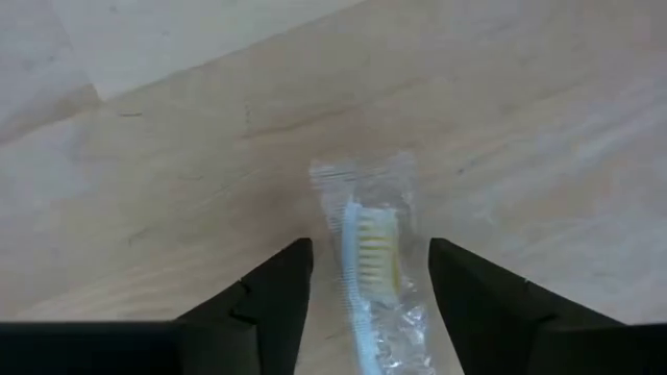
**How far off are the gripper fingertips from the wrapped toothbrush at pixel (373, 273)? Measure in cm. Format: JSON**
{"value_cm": 0.8}

